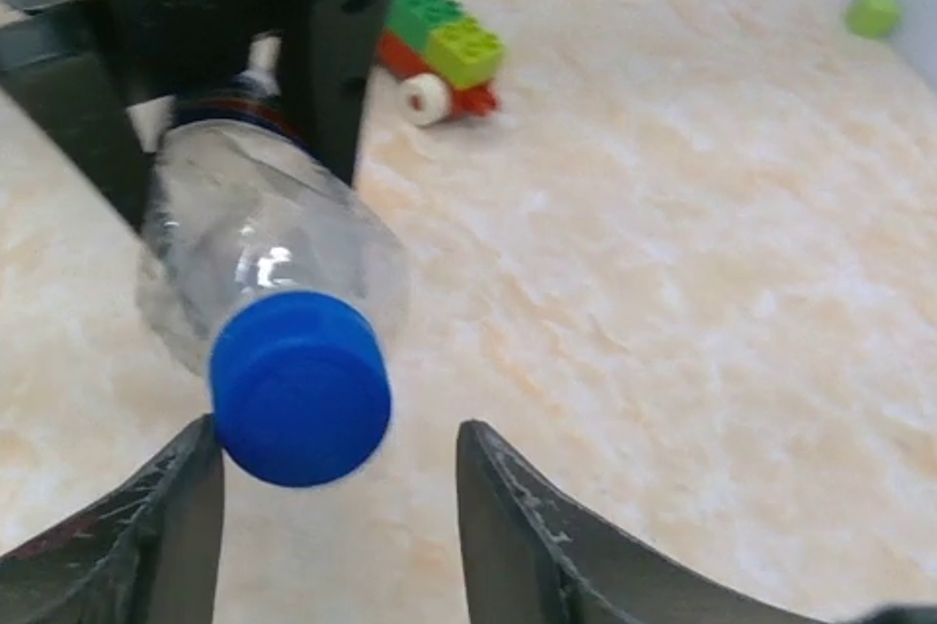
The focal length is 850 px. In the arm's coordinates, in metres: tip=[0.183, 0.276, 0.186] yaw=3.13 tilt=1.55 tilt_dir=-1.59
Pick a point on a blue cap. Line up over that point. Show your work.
Blue cap: pixel (295, 369)
Going straight down, the gripper lands at: (345, 443)
Error right in the picture ≈ -0.012 m
Error up in the picture ≈ -0.001 m
Picture right, in the arm's axes = (cos(yaw), sin(yaw)) = (cos(3.13), sin(3.13)) = (-1.000, 0.012)
Picture up, in the arm's axes = (-sin(yaw), cos(yaw)) = (-0.012, -1.000)
Move = error right * picture right + error up * picture up = -0.012 * (-1.000, 0.012) + (-0.001) * (-0.012, -1.000) = (0.012, 0.001) m
New position = tip + move = (0.183, 0.276) + (0.012, 0.001) = (0.195, 0.277) m
Distance to move = sqrt(0.012^2 + 0.001^2) = 0.012 m
Lined up before the move (within 0.02 m)? 0.012 < 0.02, so yes
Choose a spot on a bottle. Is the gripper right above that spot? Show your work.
Bottle: pixel (272, 281)
Going straight down, the gripper lands at: (345, 443)
Error right in the picture ≈ -0.016 m
Error up in the picture ≈ 0.024 m
Picture right, in the arm's axes = (cos(yaw), sin(yaw)) = (cos(3.13), sin(3.13)) = (-1.000, 0.012)
Picture up, in the arm's axes = (-sin(yaw), cos(yaw)) = (-0.012, -1.000)
Move = error right * picture right + error up * picture up = -0.016 * (-1.000, 0.012) + 0.024 * (-0.012, -1.000) = (0.016, -0.024) m
New position = tip + move = (0.183, 0.276) + (0.016, -0.024) = (0.199, 0.252) m
Distance to move = sqrt(0.016^2 + (-0.024)^2) = 0.029 m
Lined up (within 0.02 m)? 0.029 >= 0.02, so no
